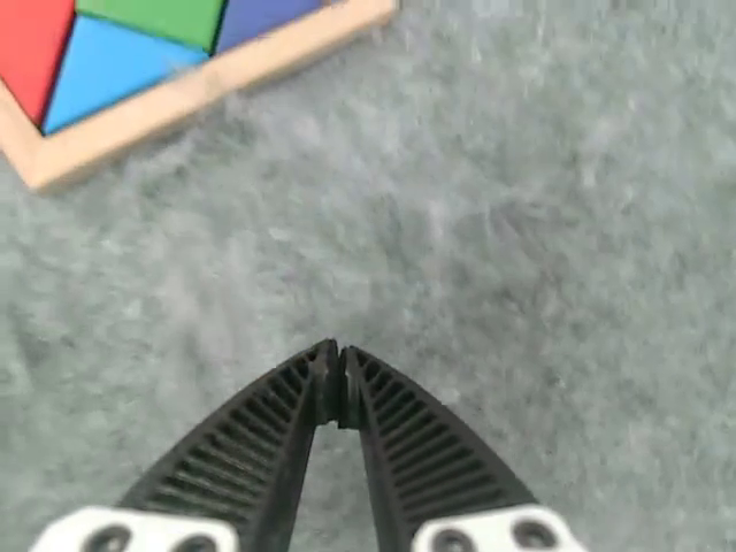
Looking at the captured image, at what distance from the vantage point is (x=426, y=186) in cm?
16.6

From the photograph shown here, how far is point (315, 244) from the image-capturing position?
15.5cm

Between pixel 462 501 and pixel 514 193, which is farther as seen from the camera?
pixel 514 193

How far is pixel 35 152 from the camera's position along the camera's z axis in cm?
13.4

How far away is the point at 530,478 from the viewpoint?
0.162m

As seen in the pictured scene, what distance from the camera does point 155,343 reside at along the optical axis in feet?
0.461

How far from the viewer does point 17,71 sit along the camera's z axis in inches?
5.23

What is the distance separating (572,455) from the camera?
0.166 meters

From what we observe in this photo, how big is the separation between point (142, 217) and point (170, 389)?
0.156 ft

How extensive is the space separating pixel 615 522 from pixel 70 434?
0.534 ft

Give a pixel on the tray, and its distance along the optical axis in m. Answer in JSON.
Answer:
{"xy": [139, 115], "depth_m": 0.142}

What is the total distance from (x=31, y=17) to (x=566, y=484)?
20.3cm

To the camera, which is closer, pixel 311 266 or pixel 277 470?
pixel 277 470

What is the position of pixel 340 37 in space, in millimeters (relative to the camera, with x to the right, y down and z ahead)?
(-12, -74, 161)

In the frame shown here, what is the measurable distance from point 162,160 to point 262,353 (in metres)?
0.061

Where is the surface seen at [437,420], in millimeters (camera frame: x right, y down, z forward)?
(11, 28, 99)

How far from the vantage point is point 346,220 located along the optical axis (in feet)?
0.518

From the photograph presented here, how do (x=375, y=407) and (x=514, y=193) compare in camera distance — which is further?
(x=514, y=193)
